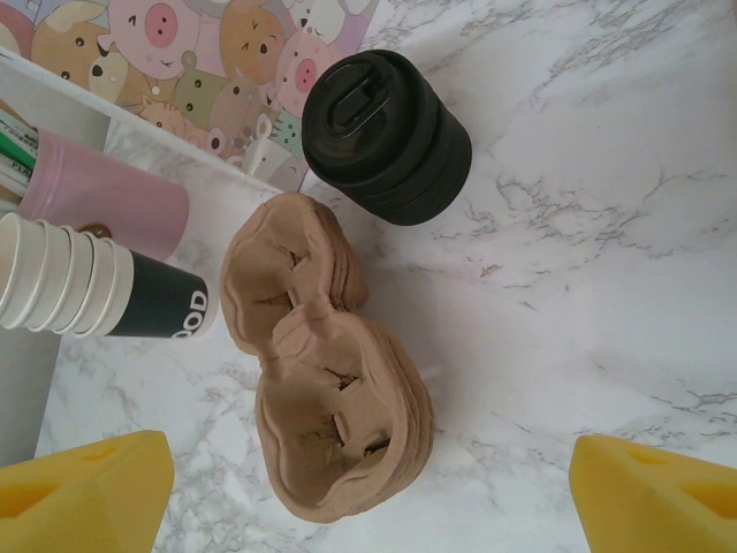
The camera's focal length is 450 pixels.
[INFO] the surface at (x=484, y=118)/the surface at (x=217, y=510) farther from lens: The surface at (x=217, y=510)
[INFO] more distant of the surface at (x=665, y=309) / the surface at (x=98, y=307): The surface at (x=98, y=307)
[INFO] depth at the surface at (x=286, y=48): 36.4 centimetres
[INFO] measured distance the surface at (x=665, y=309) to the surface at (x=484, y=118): 17.1 centimetres
